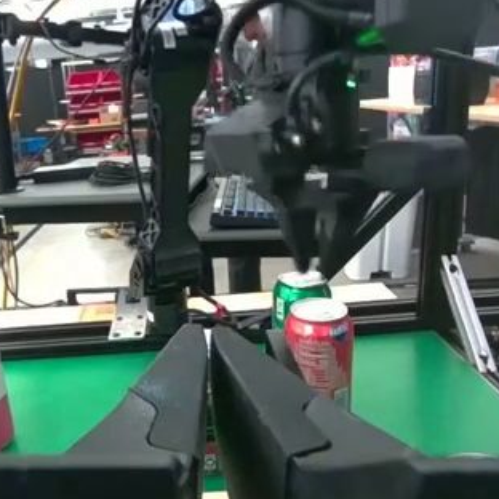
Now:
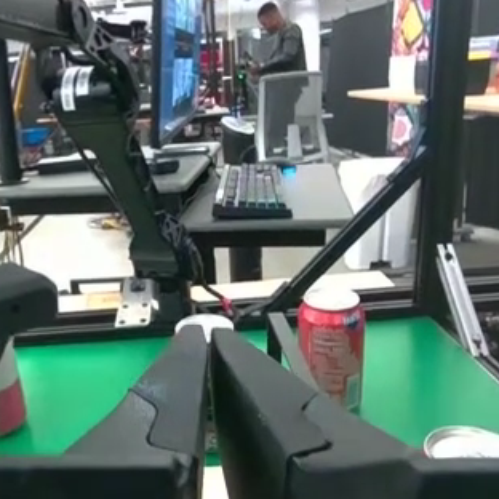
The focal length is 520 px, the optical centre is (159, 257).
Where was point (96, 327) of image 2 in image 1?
[89, 339]
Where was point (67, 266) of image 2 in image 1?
[62, 278]
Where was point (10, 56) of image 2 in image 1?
[6, 66]
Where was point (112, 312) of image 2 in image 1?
[106, 325]
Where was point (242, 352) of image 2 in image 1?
on the gripper
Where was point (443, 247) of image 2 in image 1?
[448, 258]
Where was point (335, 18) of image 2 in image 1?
hidden
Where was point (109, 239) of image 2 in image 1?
[107, 248]
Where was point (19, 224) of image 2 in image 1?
[14, 233]
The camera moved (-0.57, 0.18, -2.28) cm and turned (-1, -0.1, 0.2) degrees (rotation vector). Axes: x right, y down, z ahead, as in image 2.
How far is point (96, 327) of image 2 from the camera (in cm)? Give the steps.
Match in image 1: (89, 339)
Lens distortion: small
With the camera's turn undone = (89, 339) rotated by (1, 0.1, -0.2) degrees = (90, 330)
Disparity in x = 90 − 96 = -6 px, too small to triangulate
Depth by eye ≈ 75.7 cm
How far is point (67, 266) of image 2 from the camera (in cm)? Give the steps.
Match in image 1: (62, 278)
Lens distortion: small
With the camera's turn undone = (62, 278) rotated by (1, 0.1, -0.2) degrees = (63, 269)
Disparity in x = 63 − 67 = -4 px, too small to triangulate
Depth by eye ≈ 338.5 cm
